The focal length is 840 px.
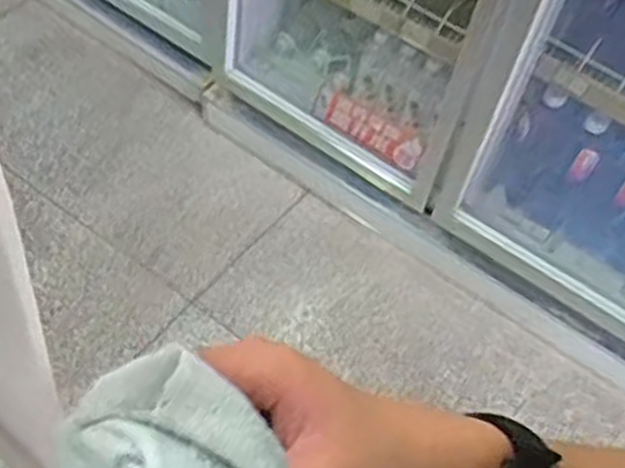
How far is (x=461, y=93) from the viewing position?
170.0 centimetres

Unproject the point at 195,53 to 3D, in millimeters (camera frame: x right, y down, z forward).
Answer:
(-283, -429, 2042)

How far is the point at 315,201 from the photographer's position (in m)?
1.999

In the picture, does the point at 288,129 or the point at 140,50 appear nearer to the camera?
the point at 288,129

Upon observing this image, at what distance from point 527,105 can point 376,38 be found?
34.8cm

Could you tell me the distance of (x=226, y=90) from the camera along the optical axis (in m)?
1.992

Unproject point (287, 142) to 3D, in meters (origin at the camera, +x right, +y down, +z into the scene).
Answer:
(-0.060, -0.204, 1.937)

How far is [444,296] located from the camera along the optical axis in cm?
187.5

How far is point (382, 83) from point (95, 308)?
786 millimetres

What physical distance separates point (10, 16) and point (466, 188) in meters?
1.445

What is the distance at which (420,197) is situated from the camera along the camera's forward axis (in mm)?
1828

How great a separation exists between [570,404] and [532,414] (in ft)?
0.257

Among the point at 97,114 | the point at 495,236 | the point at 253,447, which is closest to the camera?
the point at 253,447

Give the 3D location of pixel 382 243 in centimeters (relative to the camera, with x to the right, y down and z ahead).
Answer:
(15.4, 2.5, 194.7)

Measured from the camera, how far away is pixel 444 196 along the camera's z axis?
180.2 cm

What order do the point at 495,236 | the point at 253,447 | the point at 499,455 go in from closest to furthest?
the point at 253,447, the point at 499,455, the point at 495,236

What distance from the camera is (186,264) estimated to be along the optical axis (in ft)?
5.948

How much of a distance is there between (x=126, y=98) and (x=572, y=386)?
1.299 metres

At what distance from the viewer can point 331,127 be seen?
6.124 feet

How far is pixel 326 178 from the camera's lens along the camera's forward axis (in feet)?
6.279

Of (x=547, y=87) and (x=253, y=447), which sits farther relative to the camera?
(x=547, y=87)

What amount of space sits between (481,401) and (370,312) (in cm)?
29.7

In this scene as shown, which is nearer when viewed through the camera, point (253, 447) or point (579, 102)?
point (253, 447)
